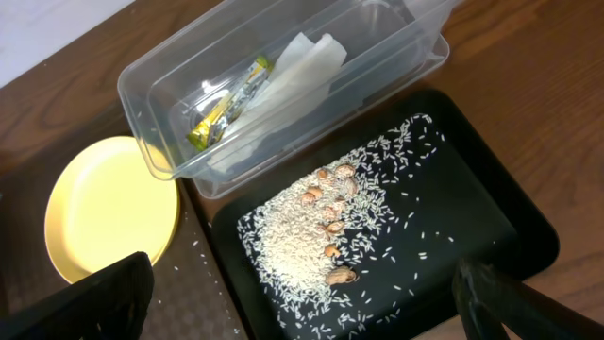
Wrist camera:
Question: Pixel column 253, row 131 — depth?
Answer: 277 mm

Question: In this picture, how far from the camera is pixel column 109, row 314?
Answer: 77 mm

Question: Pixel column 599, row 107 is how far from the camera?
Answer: 294 mm

